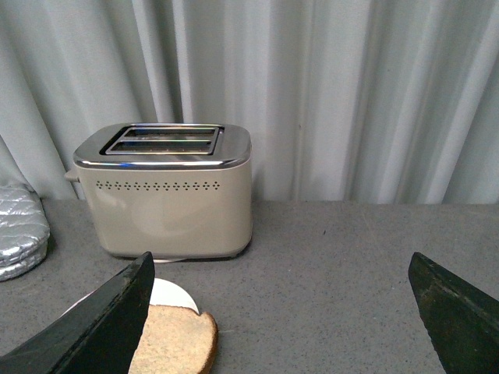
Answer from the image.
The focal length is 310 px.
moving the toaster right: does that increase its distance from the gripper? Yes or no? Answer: no
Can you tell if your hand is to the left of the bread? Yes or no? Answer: no
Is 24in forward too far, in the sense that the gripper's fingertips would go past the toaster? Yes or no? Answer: yes
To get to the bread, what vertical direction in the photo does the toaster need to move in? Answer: down
